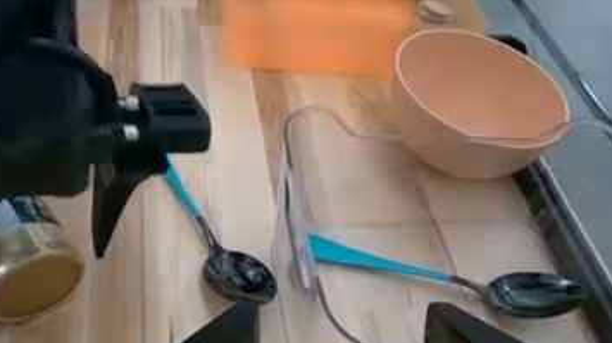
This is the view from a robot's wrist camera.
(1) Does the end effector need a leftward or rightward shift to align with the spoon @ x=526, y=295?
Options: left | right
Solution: right
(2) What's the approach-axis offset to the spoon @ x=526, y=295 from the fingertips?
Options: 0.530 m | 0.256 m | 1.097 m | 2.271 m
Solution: 0.256 m
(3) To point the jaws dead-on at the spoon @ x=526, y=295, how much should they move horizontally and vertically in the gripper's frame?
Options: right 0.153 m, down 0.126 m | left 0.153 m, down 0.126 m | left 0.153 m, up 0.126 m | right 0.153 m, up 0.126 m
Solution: right 0.153 m, down 0.126 m
